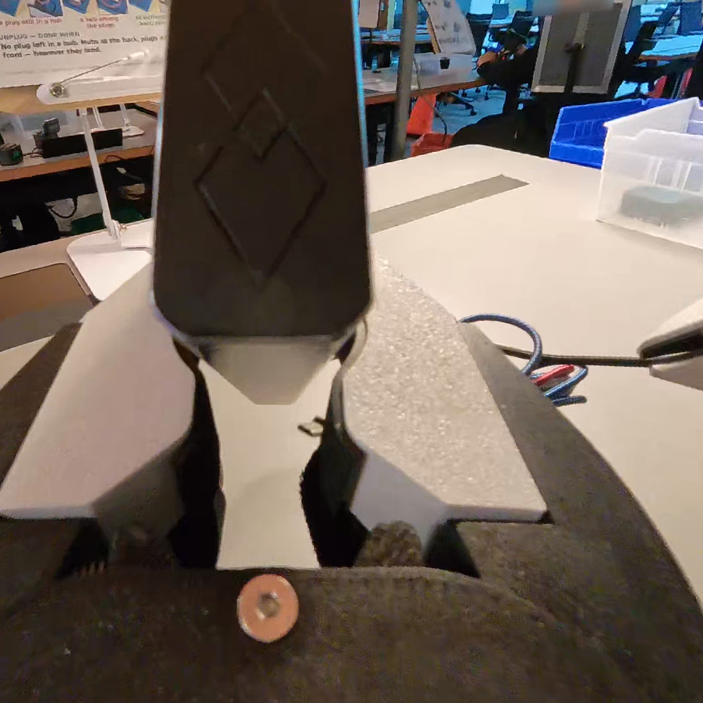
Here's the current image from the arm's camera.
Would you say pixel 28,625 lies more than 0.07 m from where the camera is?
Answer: no
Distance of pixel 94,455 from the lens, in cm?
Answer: 6.8 cm
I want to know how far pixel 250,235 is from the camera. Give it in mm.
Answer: 51 mm
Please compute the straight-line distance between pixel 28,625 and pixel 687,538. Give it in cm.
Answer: 28.2 cm
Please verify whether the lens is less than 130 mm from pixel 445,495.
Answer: yes
